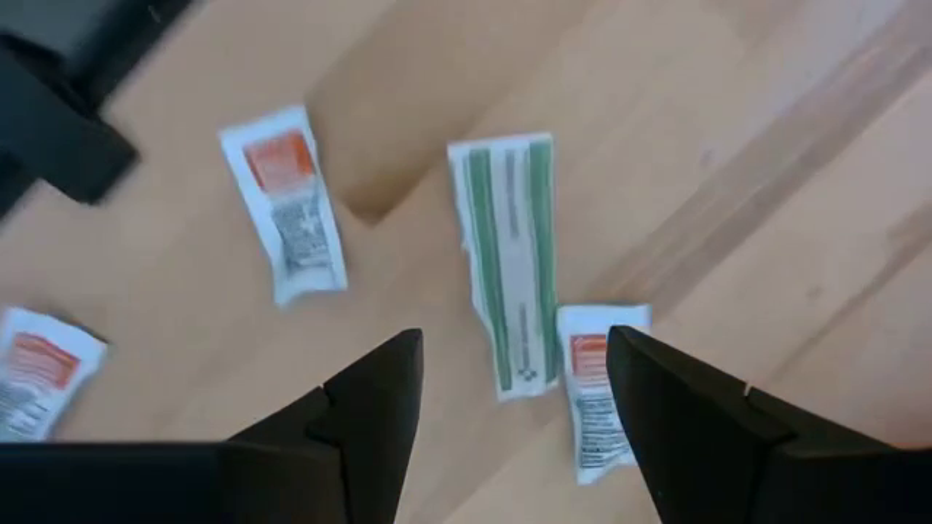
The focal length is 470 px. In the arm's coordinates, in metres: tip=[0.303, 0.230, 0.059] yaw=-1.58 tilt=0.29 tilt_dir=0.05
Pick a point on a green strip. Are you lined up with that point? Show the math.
Green strip: at (508, 261)
Where the gripper would land: (501, 306)
Gap right in the picture ≈ 0.003 m
Gap up in the picture ≈ 0.016 m
Picture right, in the arm's axes = (cos(yaw), sin(yaw)) = (cos(-1.58), sin(-1.58)) = (-0.009, -1.000)
Picture up, in the arm's axes = (-sin(yaw), cos(yaw)) = (1.000, -0.009)
Move = gap right × picture right + gap up × picture up = 0.003 × (-0.009, -1.000) + 0.016 × (1.000, -0.009) = (0.016, -0.003) m
Target = tip + move = (0.303, 0.230) + (0.016, -0.003) = (0.319, 0.227) m
Distance to move = √(0.016² + (-0.003)²) = 0.016 m
Lined up (within 0.02 m)? 0.016 < 0.02, so yes
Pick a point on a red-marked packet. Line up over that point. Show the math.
Red-marked packet: at (596, 382)
Where the gripper would land: (501, 306)
Gap right in the picture ≈ 0.034 m
Gap up in the picture ≈ -0.028 m
Picture right, in the arm's axes = (cos(yaw), sin(yaw)) = (cos(-1.58), sin(-1.58)) = (-0.009, -1.000)
Picture up, in the arm's axes = (-sin(yaw), cos(yaw)) = (1.000, -0.009)
Move = gap right × picture right + gap up × picture up = 0.034 × (-0.009, -1.000) + (-0.028) × (1.000, -0.009) = (-0.028, -0.034) m
Target = tip + move = (0.303, 0.230) + (-0.028, -0.034) = (0.275, 0.196) m
Distance to move = √((-0.028)² + (-0.034)²) = 0.044 m
Already lined up (within 0.02 m)? 0.044 ≥ 0.02, so no
